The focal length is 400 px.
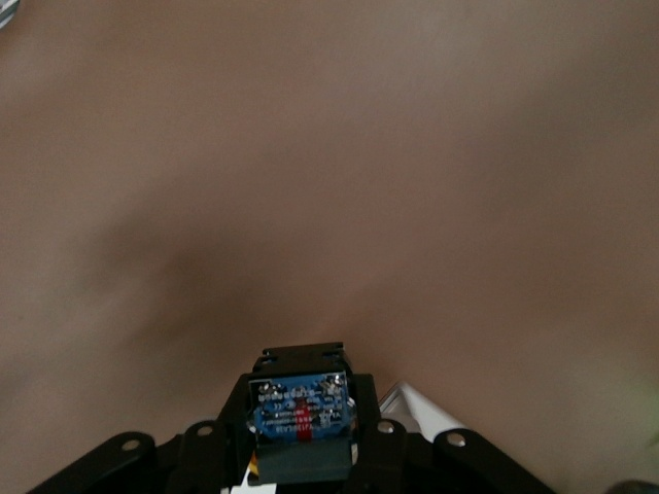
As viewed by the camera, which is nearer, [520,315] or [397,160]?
[397,160]

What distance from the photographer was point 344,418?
5.24 inches

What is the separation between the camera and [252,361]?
1.759ft

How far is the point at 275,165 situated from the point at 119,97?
0.193m

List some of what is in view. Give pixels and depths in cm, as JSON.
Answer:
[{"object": "drawer", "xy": [422, 409], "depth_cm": 50.6}]

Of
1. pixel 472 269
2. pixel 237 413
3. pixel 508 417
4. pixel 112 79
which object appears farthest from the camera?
pixel 508 417

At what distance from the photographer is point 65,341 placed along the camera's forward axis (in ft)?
1.706

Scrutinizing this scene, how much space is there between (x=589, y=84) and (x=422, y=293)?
0.321 metres

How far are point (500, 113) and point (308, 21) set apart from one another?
0.818 ft

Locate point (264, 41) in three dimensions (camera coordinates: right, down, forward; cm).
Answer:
(-7.7, -23.4, 44.7)

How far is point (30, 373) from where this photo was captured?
0.528m

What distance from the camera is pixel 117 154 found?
0.469 metres

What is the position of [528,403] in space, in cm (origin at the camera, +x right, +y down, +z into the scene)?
(28.3, 22.4, 56.8)

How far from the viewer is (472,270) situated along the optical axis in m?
0.519

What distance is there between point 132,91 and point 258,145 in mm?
155

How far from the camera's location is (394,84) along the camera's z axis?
46.3 cm

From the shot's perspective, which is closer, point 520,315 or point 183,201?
point 183,201

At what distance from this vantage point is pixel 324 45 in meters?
0.451
